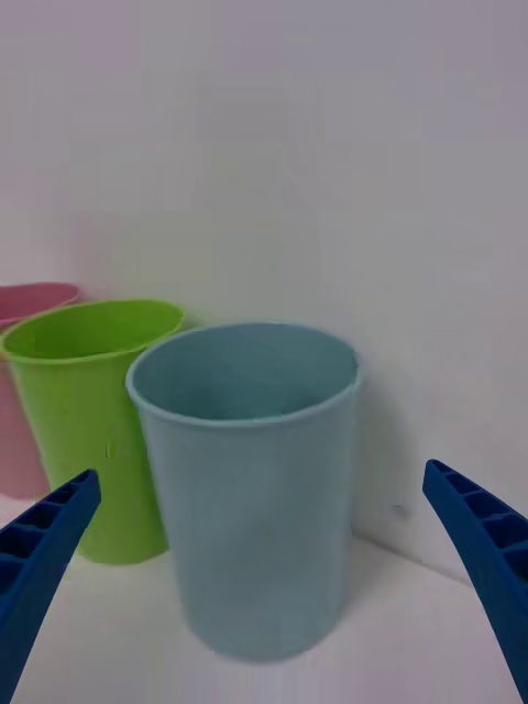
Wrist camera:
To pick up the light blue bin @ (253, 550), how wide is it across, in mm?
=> I'd put it at 143 mm.
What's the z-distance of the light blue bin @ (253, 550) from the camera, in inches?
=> It's about 11.3 in away.
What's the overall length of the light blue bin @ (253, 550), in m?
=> Approximately 0.268 m.
